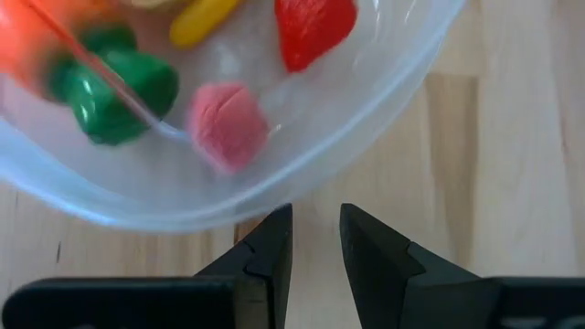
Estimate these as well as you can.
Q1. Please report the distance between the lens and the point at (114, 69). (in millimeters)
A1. Around 99 millimeters.

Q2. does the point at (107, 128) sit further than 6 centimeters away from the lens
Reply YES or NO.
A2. YES.

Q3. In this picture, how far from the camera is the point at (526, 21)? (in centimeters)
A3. Looks like 17.0 centimeters.

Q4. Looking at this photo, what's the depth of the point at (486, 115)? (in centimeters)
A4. That's 15.7 centimeters.

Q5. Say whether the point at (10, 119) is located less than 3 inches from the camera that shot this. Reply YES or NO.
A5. NO.

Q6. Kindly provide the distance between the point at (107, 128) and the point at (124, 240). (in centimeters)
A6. Somewhere around 4.5 centimeters.

